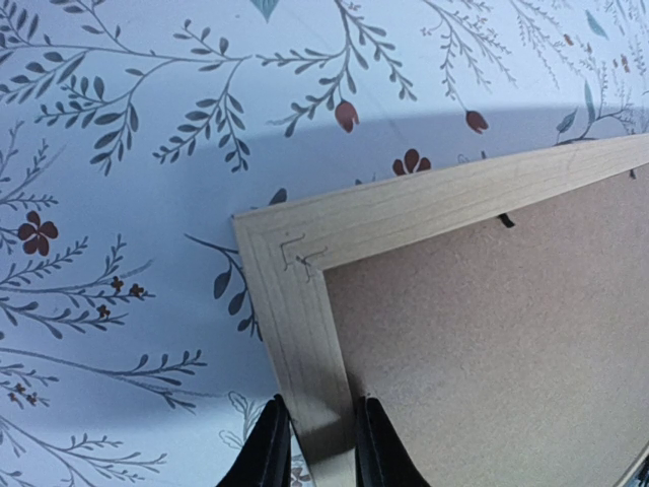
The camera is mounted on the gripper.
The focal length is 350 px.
[request] i need the depth for the point at column 487, row 53
Options: 125 millimeters | 195 millimeters
[reply] 125 millimeters
[request] The point at column 376, row 113 nearer to the lens than the point at column 63, row 277?
Options: Yes | No
[reply] No
[request] At what distance from the camera does the point at column 434, row 368 appear?
Options: 337 millimeters | 190 millimeters | 107 millimeters | 61 millimeters
[reply] 107 millimeters
[request] For this image, determine the depth of the point at column 340, row 30.
Options: 106 millimeters | 27 millimeters | 53 millimeters
[reply] 106 millimeters
[request] Along the optical axis, what's the offset from the point at column 471, row 199 to the point at column 526, row 356?
Options: 13 millimeters | 25 millimeters
[reply] 25 millimeters
[request] how far the point at column 376, row 113 from the point at column 63, row 277
Options: 187 millimeters | 116 millimeters
[reply] 116 millimeters
